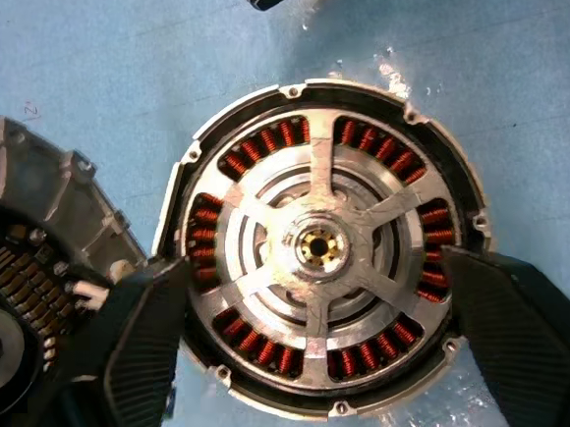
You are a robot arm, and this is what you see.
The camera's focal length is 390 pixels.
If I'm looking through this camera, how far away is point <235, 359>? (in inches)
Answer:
The depth is 4.0 inches.
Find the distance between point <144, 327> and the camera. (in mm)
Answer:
Close to 70 millimeters.
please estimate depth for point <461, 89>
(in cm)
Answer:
14.1 centimeters or so.
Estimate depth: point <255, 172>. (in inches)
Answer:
4.1 inches, roughly.
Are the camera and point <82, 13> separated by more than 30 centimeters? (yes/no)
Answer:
No
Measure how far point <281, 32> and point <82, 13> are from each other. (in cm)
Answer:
Approximately 10.3 centimeters.
